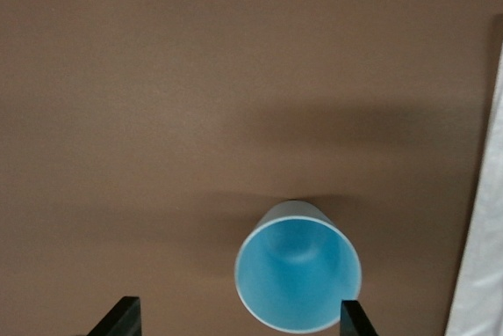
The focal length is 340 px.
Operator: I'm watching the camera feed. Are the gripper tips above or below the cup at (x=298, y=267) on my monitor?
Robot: The gripper tips appear below the cup at (x=298, y=267) in the shot.
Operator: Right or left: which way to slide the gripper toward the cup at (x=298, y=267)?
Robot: With respect to the fingers, the cup at (x=298, y=267) is located on the right.
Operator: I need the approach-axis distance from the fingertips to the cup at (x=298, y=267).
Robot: In the gripper's forward direction, the gap from the tips to the cup at (x=298, y=267) measures 118 mm.
